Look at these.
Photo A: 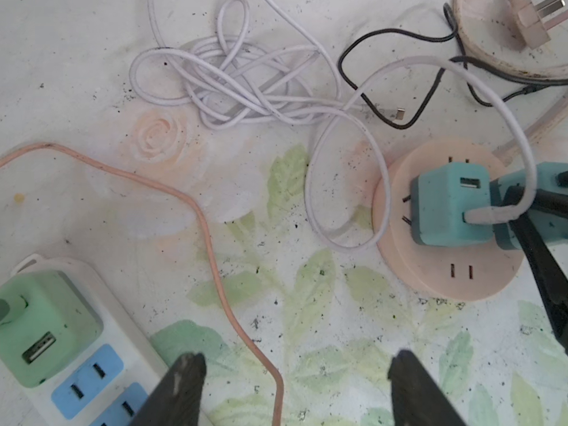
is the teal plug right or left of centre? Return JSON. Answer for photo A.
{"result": "right"}

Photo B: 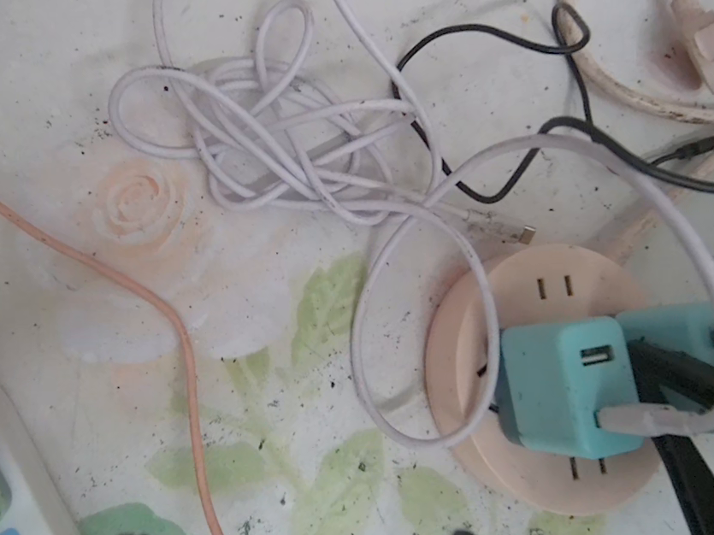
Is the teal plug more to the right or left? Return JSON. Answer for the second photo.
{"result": "right"}

